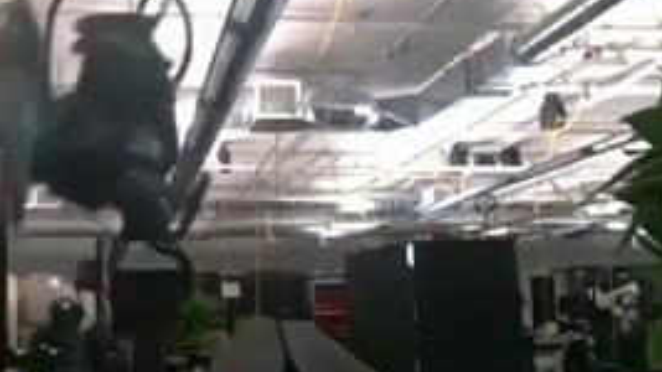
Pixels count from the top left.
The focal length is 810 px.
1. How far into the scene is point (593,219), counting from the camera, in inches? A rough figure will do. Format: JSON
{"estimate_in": 210}
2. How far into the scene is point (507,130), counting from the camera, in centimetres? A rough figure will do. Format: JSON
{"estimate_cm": 523}
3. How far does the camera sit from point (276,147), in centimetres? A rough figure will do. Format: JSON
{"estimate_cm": 517}
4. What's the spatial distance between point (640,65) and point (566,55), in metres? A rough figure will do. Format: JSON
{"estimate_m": 0.42}
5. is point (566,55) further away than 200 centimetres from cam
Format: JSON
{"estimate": true}
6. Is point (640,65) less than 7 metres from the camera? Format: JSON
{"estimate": true}
